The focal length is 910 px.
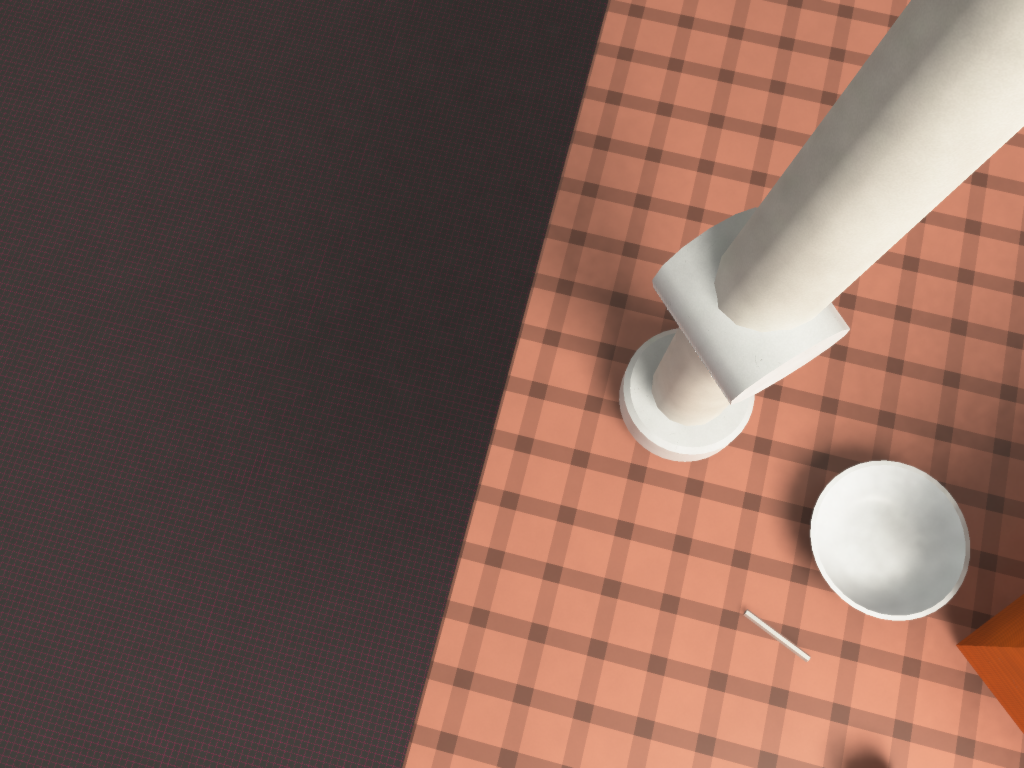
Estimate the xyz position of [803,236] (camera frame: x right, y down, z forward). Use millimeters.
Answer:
(111, -56, 350)

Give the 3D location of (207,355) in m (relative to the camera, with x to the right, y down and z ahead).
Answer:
(-0.530, -0.050, 1.593)

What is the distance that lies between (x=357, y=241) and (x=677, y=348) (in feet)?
4.000

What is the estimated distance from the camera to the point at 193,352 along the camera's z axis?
159.5cm

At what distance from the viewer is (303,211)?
1.663 metres

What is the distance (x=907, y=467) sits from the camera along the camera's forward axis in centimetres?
60.0

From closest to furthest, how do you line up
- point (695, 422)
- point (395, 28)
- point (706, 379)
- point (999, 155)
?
1. point (706, 379)
2. point (695, 422)
3. point (999, 155)
4. point (395, 28)

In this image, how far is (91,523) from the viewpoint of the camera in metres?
1.519

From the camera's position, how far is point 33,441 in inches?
61.25

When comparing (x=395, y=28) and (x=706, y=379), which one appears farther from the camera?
(x=395, y=28)

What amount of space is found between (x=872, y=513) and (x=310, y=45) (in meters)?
1.493

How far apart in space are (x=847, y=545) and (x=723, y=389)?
0.230 metres

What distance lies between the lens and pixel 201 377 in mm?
1583

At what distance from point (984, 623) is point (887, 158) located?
1.400 feet

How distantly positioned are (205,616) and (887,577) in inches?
46.23

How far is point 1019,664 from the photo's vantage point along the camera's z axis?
0.533m

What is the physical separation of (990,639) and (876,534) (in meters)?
0.090

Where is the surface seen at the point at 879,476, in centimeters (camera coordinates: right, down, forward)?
(24.5, 6.2, 60.9)

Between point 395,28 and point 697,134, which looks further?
point 395,28

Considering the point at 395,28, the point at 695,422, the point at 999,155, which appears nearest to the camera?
the point at 695,422

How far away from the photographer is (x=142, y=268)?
163.6cm

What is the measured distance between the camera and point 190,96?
172.5cm

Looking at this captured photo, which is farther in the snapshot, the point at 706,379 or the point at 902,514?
the point at 902,514
